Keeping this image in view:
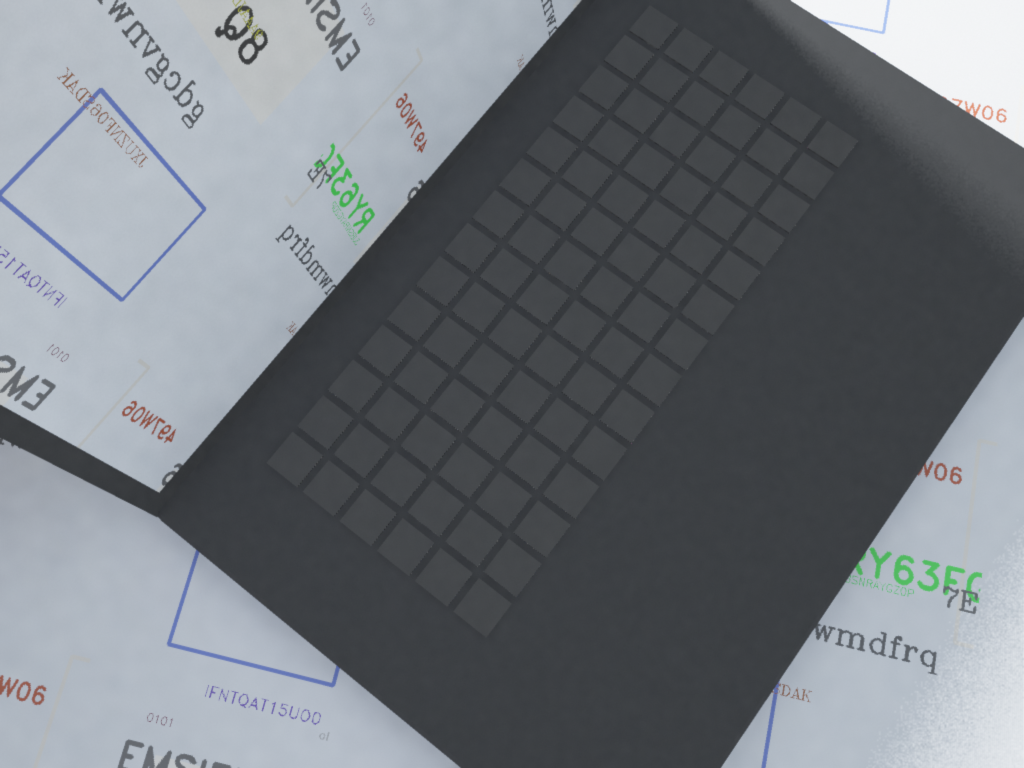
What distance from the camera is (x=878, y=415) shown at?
0.40 meters

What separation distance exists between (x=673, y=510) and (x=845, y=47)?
0.22 meters

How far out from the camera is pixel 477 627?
0.38 meters

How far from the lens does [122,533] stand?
0.40m

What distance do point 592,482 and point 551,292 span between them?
81mm

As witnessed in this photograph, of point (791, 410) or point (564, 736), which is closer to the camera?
point (564, 736)

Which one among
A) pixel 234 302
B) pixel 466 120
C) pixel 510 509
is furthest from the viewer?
pixel 466 120

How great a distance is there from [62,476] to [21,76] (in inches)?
8.07

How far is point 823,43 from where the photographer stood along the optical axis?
0.45m

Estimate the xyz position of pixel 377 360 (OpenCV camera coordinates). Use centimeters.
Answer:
(-5.5, -1.0, 40.8)

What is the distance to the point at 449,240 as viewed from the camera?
0.42 m

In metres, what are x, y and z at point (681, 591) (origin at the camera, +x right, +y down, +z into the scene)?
(0.066, 0.080, 0.385)

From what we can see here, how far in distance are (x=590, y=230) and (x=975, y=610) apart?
217 mm

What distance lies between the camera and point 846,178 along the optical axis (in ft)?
1.41

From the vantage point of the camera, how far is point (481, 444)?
0.40 metres

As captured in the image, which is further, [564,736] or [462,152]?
[462,152]

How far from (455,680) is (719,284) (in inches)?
7.55

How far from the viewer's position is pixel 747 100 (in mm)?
437

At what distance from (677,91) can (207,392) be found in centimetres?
23.8

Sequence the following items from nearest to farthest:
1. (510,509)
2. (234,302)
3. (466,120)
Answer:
(234,302) < (510,509) < (466,120)

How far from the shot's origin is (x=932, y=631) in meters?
0.39

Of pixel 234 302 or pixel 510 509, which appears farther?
pixel 510 509

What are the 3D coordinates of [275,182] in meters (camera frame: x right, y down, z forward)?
(-0.082, -0.070, 0.346)
